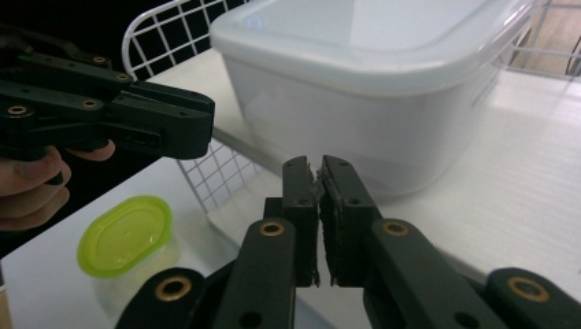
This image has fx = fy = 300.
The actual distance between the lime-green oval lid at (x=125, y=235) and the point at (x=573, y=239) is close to 37.1 cm.
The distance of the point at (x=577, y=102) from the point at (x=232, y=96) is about 20.8 cm.
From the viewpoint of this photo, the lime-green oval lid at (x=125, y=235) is 33.4 cm away.
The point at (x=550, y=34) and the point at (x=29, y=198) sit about 254.0 cm from each other.
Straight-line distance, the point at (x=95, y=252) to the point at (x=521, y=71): 41.1 cm.
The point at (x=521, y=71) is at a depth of 18.9 cm.
